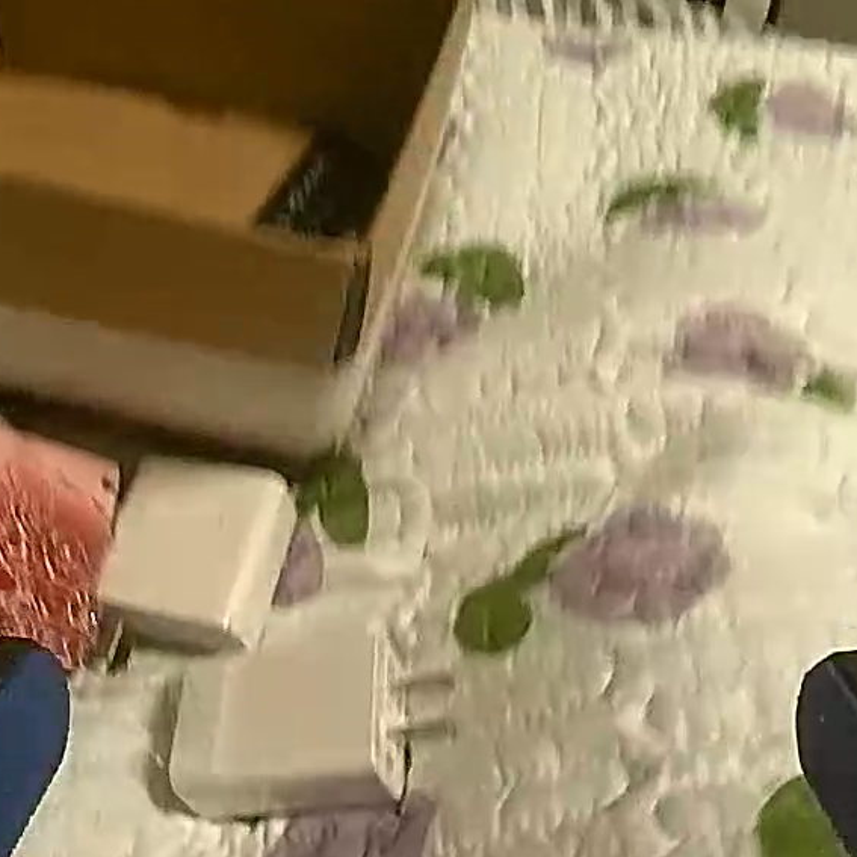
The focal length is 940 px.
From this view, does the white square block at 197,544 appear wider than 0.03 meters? yes
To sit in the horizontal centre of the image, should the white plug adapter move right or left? right
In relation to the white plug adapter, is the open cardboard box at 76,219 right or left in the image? left
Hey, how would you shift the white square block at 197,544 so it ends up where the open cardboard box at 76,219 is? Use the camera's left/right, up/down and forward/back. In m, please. 0.019 left / 0.084 up / 0.044 back
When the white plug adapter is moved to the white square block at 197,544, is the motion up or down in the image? up
